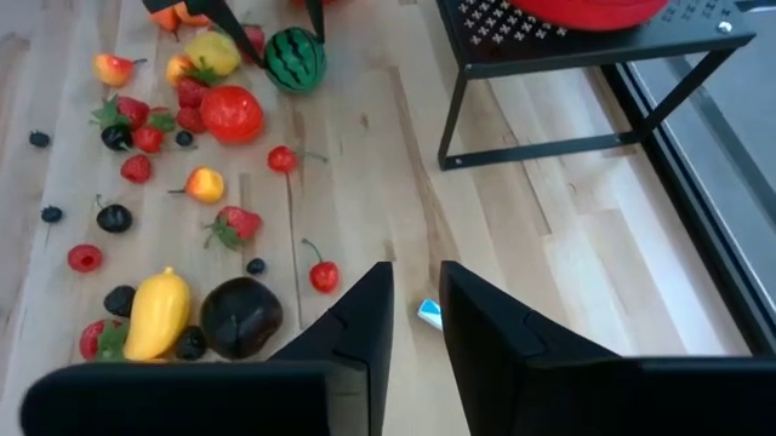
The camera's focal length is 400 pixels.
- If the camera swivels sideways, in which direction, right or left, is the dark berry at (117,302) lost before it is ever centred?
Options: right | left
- right
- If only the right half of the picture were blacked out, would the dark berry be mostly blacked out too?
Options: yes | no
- no
